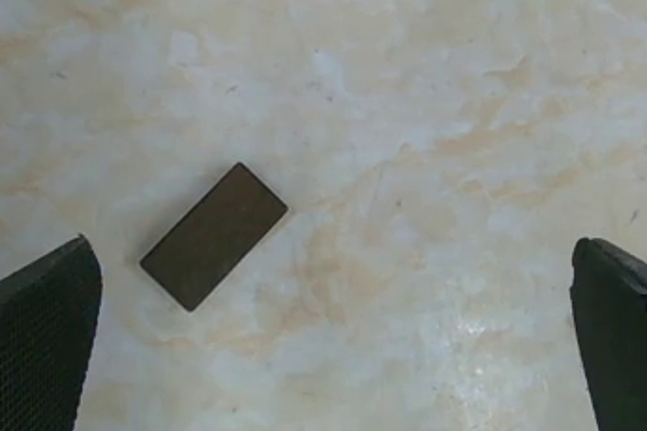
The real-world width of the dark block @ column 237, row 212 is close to 3.0 cm.
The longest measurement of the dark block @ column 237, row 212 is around 5.9 cm.
